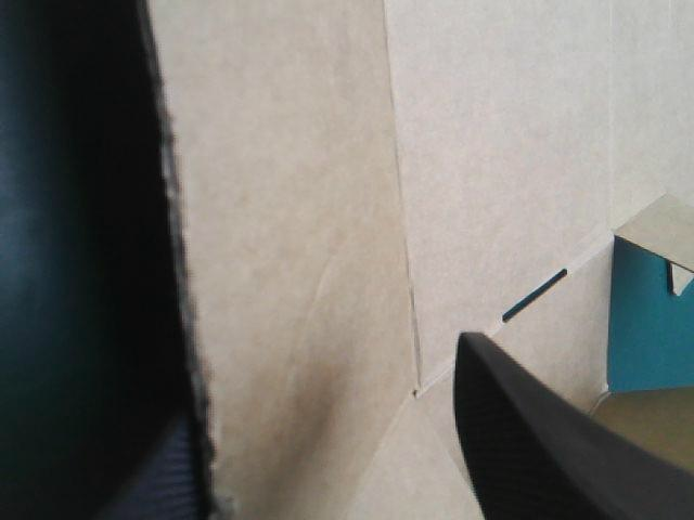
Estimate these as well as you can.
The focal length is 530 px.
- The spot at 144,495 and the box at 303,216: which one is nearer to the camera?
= spot at 144,495
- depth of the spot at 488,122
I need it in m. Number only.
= 0.205
